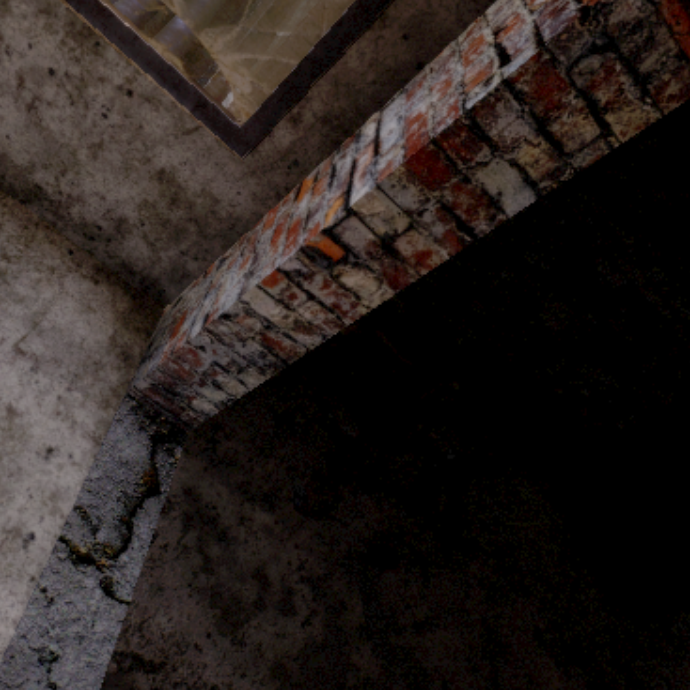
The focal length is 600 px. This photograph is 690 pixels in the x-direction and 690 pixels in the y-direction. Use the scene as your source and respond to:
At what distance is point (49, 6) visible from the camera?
1.77 m

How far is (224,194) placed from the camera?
2.19m

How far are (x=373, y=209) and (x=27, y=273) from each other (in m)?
1.38

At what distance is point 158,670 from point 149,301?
1.44 m

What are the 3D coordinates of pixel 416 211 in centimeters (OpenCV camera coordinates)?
(18, -35, 162)

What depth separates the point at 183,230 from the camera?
2311 mm

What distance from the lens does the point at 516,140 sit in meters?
1.47

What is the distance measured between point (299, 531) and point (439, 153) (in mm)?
1700

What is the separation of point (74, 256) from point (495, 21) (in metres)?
1.73

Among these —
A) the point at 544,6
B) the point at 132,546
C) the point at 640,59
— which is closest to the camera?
the point at 640,59

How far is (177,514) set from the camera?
7.02ft

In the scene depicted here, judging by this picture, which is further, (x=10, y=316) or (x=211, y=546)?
(x=211, y=546)

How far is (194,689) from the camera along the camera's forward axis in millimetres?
1884

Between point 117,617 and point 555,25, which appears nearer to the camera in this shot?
point 555,25

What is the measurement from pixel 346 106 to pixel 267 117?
27 centimetres

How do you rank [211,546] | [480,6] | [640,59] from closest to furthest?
[640,59], [480,6], [211,546]

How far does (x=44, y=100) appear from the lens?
6.49 feet

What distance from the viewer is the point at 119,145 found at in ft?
6.83

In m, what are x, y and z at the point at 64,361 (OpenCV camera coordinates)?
(-1.03, 0.06, 2.09)

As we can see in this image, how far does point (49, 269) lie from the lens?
7.31 feet

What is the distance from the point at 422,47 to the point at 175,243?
3.77 feet

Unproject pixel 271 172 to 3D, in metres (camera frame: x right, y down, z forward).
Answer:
(-0.27, -0.62, 2.12)

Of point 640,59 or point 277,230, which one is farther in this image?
point 277,230
